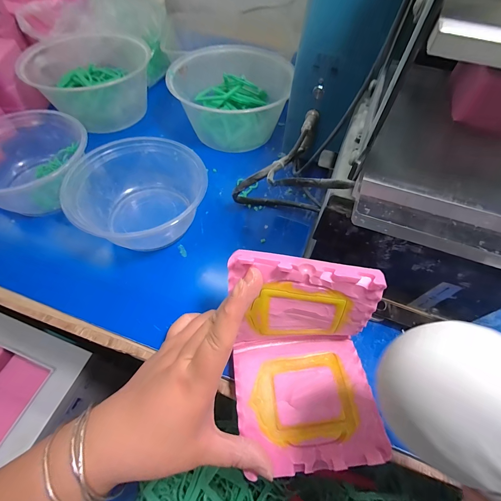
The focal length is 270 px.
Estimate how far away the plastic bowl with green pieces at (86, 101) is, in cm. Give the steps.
Opposite edges: (15, 73), (147, 73)
Physical size ≈ 19.7 cm
Apparent size = 147 − 15 = 132 px
Depth = focal length × physical size / apparent size = 270 × 19.7 / 132 = 40.3 cm
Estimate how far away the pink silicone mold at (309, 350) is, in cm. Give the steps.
Opposite edges: (292, 255), (292, 476)
Physical size ≈ 15.1 cm
Apparent size = 476 − 255 = 221 px
Depth = focal length × physical size / apparent size = 270 × 15.1 / 221 = 18.4 cm
